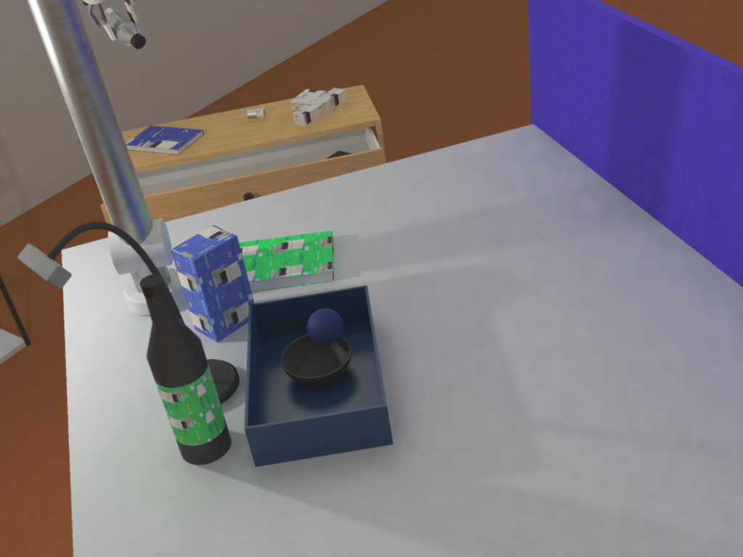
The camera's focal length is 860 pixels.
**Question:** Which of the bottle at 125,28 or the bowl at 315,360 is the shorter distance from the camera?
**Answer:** the bowl

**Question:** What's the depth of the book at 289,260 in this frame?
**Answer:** 1.63 m

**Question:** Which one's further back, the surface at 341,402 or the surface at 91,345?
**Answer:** the surface at 91,345

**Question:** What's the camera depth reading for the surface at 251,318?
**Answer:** 1.41 m

